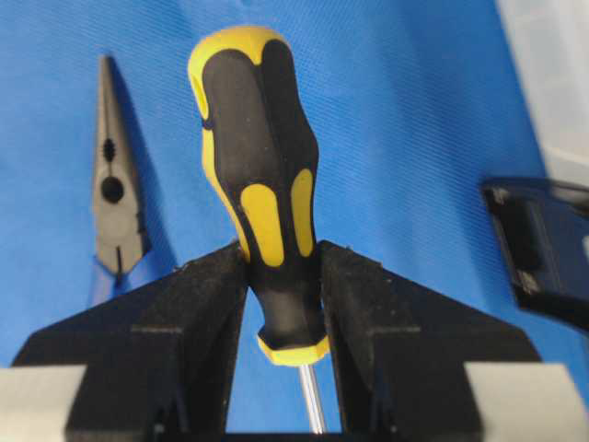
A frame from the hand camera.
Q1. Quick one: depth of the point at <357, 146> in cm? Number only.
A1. 21.2

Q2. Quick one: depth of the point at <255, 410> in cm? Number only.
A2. 24.1

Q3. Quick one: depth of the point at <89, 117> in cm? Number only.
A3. 21.7

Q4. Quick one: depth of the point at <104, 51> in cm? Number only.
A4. 21.2

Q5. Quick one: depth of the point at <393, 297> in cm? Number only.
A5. 10.4

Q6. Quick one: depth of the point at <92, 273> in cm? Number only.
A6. 22.8

